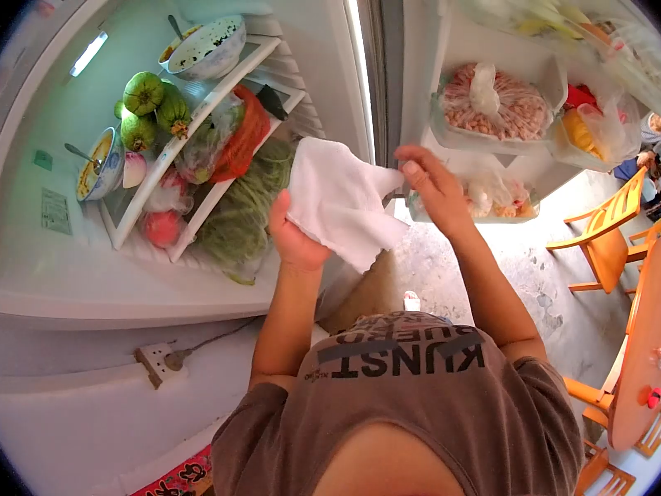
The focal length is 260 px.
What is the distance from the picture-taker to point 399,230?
0.957 ft

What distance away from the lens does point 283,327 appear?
35.7 cm

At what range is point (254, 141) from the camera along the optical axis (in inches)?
16.00

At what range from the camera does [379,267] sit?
1462mm

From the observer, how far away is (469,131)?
27.5 cm

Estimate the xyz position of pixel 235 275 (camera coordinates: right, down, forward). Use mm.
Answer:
(-233, 67, 597)

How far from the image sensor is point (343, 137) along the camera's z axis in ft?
1.815

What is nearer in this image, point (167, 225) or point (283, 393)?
point (283, 393)

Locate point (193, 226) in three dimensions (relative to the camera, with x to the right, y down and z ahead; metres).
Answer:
(-0.257, -0.040, 0.430)

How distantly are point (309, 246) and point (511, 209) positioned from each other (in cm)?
61.5

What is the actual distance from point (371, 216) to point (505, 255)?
4.934 feet

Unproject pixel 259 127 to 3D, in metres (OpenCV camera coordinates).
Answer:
(-0.126, -0.213, 0.404)

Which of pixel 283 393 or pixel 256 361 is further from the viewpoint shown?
pixel 256 361

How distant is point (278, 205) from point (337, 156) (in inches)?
3.39

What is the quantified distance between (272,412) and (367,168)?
0.290 metres

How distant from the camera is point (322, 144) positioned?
0.275 metres

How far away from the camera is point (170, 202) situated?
14.36 inches

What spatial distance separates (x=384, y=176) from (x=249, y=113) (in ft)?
0.891

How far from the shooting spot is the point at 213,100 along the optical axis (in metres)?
0.302

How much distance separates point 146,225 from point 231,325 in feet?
1.098
